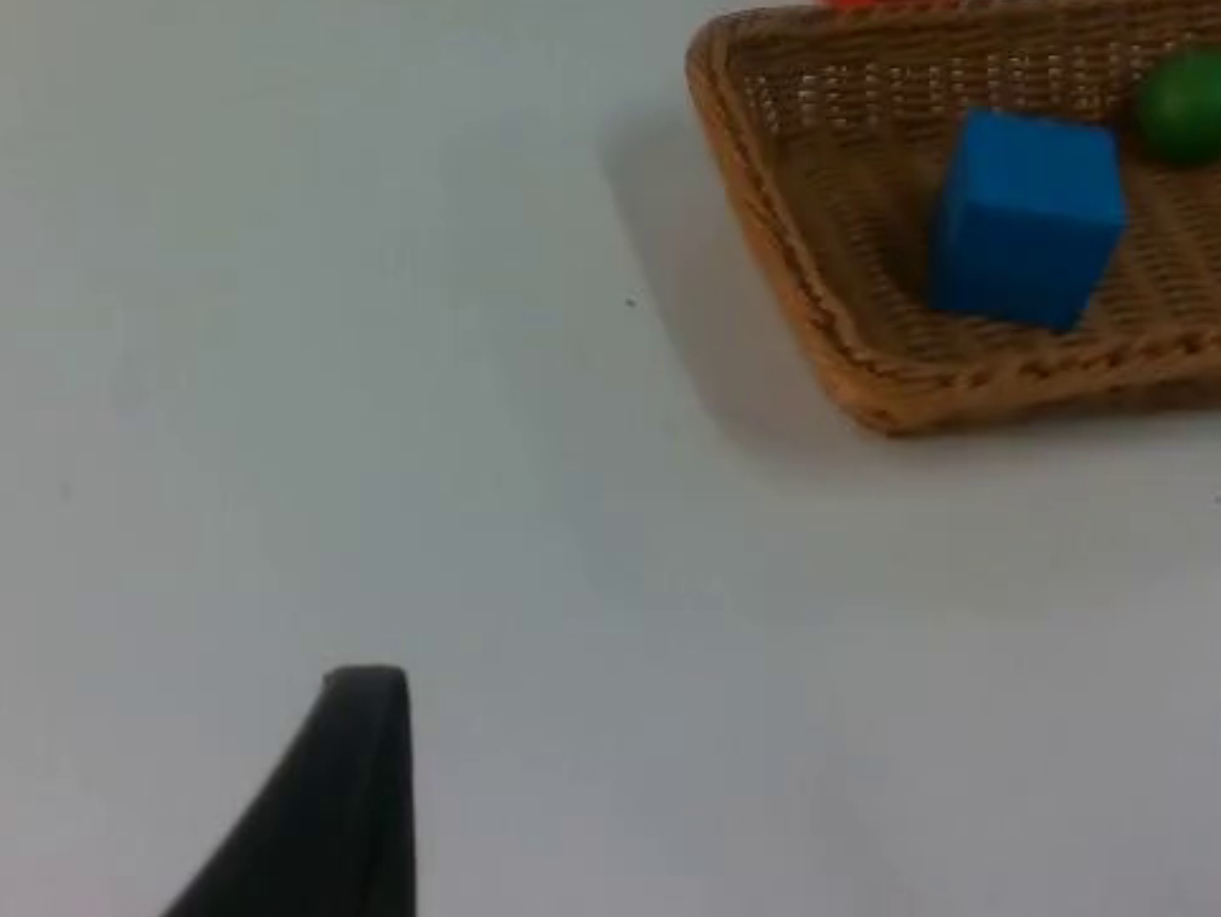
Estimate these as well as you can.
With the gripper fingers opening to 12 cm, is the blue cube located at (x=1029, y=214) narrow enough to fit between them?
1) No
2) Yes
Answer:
2
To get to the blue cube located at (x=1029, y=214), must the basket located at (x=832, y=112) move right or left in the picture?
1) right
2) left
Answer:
1
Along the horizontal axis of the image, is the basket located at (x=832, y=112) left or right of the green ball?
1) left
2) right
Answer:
1
